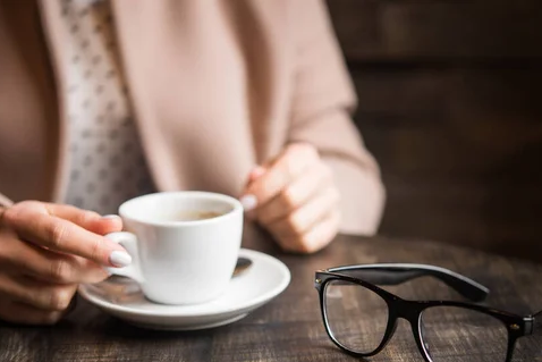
### Tell me the actual length of the white saucer. [cm]
13.6 centimeters

### Teleop here, how wide is the white coffee cup so I can set the jaws (cm)?
8.9 centimeters

### What depth does the camera see the white coffee cup at (cm)?
77.4 centimeters

### From the white saucer seen at (193, 314), how far is the eyeglasses frame seen at (418, 306) (cm)?
14.4 centimeters

### Tell me the distance from the viewpoint to the white saucer. [cm]
75.9 centimeters

